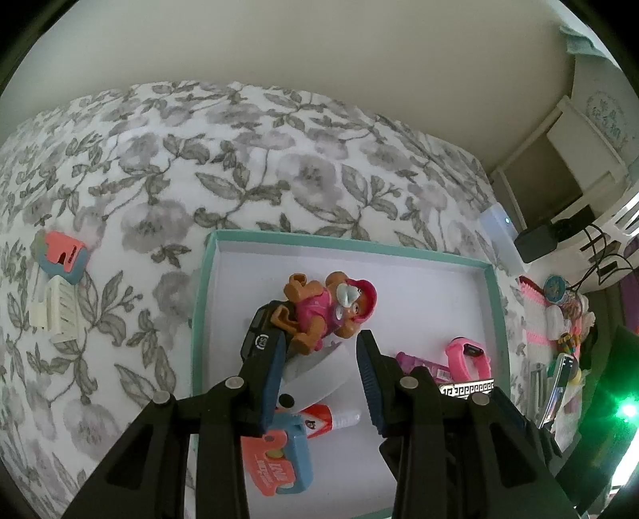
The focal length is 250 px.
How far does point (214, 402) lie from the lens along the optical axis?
6.5cm

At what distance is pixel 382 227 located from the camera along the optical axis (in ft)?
0.81

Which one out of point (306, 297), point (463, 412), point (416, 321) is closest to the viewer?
point (463, 412)

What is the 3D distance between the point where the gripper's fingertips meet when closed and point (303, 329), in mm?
15

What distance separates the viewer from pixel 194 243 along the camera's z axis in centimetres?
19.0

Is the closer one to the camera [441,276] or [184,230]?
[184,230]

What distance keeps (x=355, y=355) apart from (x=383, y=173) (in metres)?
0.22

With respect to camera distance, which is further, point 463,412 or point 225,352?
point 225,352

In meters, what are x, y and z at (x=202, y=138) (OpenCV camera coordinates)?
(-0.136, -0.158, 0.232)

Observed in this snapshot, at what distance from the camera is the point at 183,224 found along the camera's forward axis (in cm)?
19.2

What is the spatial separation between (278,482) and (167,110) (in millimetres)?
428

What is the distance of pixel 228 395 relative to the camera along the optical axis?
0.226 feet

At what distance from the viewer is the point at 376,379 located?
0.266ft

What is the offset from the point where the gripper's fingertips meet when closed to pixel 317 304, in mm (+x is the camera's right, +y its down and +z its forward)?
(-1, -17, 18)

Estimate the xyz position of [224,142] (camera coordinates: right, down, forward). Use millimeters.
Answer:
(-104, -145, 228)

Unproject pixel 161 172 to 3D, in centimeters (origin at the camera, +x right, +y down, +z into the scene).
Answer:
(-16.4, -10.7, 20.4)

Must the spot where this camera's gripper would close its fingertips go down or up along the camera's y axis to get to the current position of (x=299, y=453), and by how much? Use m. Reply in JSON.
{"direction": "down", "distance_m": 0.069}

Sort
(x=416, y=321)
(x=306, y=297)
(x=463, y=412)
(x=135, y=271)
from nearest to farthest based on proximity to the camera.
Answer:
(x=463, y=412), (x=306, y=297), (x=135, y=271), (x=416, y=321)

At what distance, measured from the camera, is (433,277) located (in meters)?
0.24

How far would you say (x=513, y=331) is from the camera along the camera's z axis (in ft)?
0.83

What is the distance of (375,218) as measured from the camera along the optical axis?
250 millimetres

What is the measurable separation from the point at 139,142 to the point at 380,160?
1.025 feet

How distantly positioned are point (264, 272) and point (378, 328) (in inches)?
4.18

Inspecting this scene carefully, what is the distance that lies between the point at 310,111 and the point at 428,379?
0.35 m

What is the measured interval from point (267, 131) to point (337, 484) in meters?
0.37

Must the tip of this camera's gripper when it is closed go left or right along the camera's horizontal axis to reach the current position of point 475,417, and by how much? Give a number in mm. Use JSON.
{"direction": "right", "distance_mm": 49}

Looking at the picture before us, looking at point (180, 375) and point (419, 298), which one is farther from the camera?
point (419, 298)
